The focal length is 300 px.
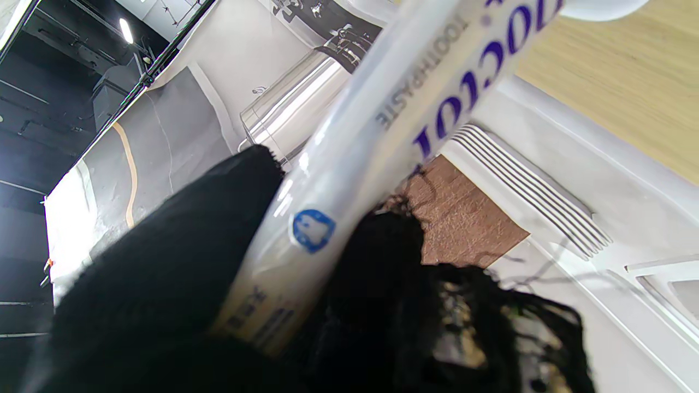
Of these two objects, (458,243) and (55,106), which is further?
(55,106)

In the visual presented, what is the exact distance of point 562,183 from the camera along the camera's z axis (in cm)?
34.8

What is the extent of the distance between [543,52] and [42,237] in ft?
10.83

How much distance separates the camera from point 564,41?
0.931ft

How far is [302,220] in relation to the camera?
68 millimetres

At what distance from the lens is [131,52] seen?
11.552 feet

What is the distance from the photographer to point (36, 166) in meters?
2.50

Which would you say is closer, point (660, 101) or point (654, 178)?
point (660, 101)

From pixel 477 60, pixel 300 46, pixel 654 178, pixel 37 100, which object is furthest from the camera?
pixel 37 100

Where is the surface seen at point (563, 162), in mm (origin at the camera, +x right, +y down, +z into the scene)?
(263, -54, 352)

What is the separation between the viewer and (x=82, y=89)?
306.1cm

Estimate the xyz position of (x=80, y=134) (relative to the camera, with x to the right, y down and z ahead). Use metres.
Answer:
(-2.571, -0.726, 2.884)

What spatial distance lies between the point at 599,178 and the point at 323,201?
392 mm

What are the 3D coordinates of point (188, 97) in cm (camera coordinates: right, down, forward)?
(-39.8, -28.6, 76.8)

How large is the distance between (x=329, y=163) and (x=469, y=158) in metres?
0.38

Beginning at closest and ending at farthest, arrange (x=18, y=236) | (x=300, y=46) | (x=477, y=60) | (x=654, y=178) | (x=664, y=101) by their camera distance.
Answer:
(x=477, y=60) < (x=664, y=101) < (x=654, y=178) < (x=300, y=46) < (x=18, y=236)

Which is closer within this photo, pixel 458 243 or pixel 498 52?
pixel 498 52

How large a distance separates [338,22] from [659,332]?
2.265 ft

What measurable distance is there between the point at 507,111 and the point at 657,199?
0.617ft

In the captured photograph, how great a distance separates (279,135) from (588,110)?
46.3cm

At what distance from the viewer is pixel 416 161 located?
0.237 ft

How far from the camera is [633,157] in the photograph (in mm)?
301

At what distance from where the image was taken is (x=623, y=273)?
0.30 metres
